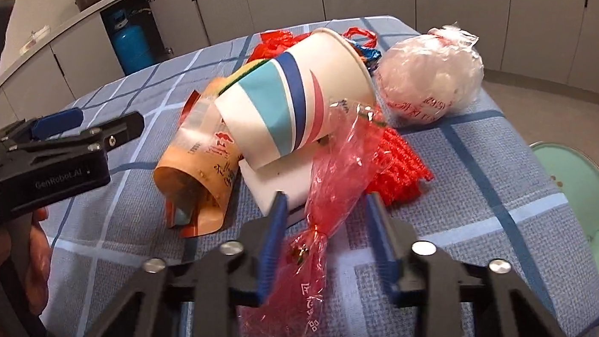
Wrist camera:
Edge to edge, the striped paper cup spans 5.7 cm.
The depth of the striped paper cup is 14.1 cm.
